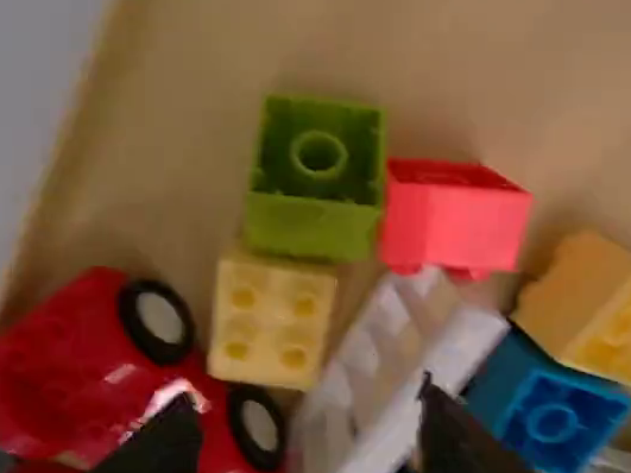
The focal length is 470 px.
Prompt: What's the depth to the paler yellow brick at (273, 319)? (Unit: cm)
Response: 12.9 cm

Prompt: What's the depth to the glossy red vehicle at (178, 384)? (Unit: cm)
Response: 13.3 cm

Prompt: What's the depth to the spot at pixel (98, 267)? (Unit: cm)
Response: 13.7 cm

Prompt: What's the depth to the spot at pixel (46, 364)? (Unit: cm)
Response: 13.2 cm

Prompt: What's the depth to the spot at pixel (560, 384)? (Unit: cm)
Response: 12.8 cm

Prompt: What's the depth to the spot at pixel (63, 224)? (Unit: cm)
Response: 14.2 cm

